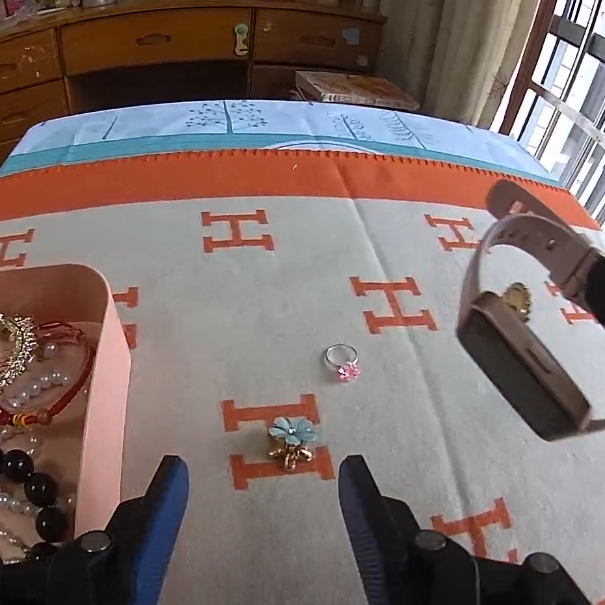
With y measured upward from the image's bottom edge, is the y of the watch greater than the y of the charm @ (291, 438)? Answer: Yes.
For an observer way out past the watch and the charm, facing the camera, which would be the background object, the charm or the watch? Answer: The watch.
With pixel x increasing to the right, is the image centre's x minus the watch's x-coordinate positive or negative? Answer: Negative.
Swinging the camera left or right: which one points it more away from the watch? Answer: Left.
If the charm and the watch were slid sideways until both sat on one line of sight from the camera, which would be hidden behind the other, the charm or the watch? Answer: The charm.
With y growing downward, would a filter keeping objects whose y is smaller than the y of the charm keep the watch? Answer: Yes.
